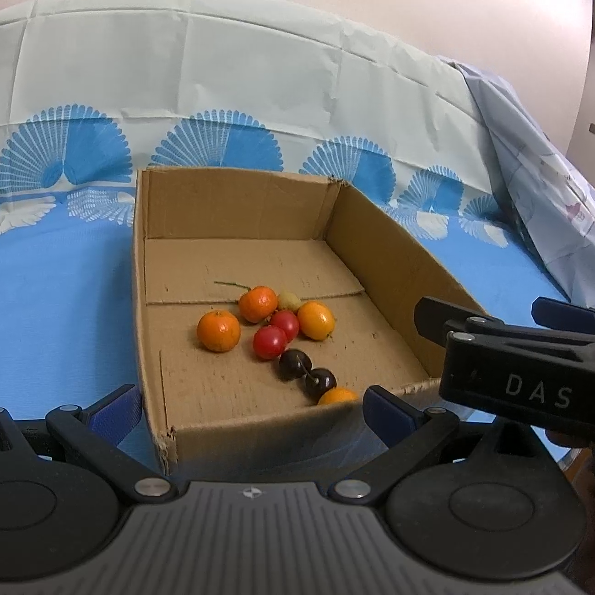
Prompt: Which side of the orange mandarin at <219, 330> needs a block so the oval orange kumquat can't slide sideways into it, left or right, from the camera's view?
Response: right

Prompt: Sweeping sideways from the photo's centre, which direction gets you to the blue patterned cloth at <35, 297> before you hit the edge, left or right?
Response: left

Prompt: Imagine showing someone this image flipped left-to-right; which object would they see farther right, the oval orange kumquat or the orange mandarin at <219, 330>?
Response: the orange mandarin

